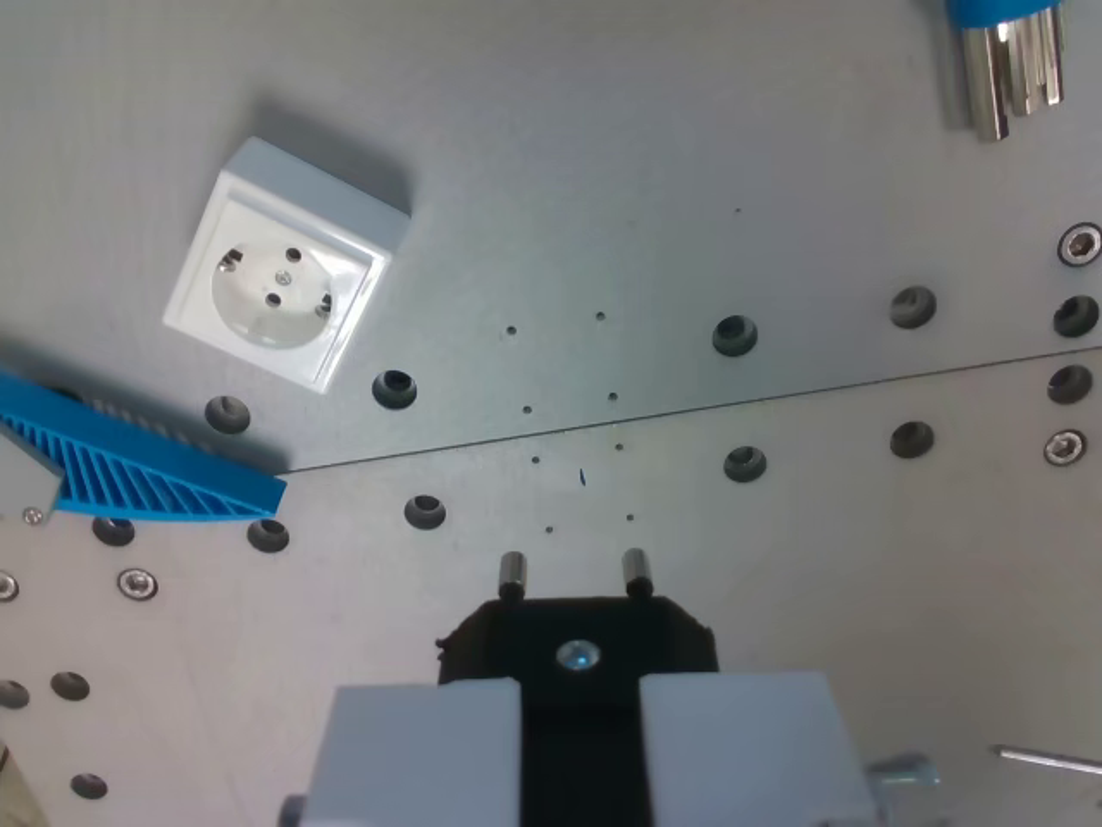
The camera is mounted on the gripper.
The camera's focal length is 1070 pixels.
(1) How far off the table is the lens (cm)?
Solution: 38.7
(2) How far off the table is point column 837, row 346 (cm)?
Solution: 0.0
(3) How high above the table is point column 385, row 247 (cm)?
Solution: 4.3
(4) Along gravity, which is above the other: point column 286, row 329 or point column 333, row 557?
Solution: point column 286, row 329
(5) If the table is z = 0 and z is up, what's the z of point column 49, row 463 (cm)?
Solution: 3.2
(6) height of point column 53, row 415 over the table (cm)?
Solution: 2.3
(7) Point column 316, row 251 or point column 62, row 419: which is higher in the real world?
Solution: point column 316, row 251
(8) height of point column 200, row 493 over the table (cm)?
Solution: 3.0
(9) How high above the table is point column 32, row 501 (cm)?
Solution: 4.1
